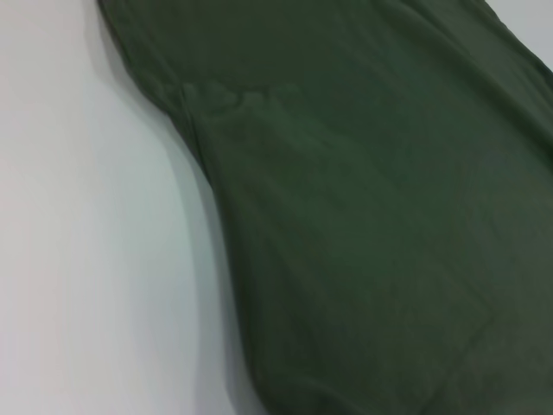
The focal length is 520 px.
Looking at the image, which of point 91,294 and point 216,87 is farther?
point 216,87

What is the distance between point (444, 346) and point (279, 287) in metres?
0.095

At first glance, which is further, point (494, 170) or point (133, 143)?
point (494, 170)

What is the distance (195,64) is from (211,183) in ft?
0.283

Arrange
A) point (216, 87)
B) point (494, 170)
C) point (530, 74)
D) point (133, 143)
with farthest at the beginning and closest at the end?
point (530, 74), point (494, 170), point (216, 87), point (133, 143)

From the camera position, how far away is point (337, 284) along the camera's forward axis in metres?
0.259

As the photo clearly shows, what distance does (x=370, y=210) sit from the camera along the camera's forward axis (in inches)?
12.06

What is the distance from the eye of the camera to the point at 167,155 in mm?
266

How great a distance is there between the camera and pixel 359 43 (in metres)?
0.432

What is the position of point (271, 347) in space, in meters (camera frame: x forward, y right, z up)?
(0.223, 0.000, -0.058)

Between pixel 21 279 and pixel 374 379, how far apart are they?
6.00 inches

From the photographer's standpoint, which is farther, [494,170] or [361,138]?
[494,170]

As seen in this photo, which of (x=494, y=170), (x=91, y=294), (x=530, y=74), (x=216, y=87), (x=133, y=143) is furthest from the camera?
(x=530, y=74)

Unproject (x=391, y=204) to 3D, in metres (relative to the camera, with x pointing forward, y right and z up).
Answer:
(0.320, 0.073, 0.004)

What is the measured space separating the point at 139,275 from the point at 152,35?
15.8 cm

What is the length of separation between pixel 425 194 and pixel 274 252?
138 mm

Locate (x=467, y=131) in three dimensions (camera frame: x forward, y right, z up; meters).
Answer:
(0.422, 0.157, 0.063)

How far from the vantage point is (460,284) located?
30.6cm

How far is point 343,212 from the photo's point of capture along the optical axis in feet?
0.962

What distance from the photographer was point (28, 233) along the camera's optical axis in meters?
0.208

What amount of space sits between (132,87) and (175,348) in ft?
0.487

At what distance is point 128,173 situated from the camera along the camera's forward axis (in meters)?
0.247

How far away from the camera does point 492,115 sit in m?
0.456
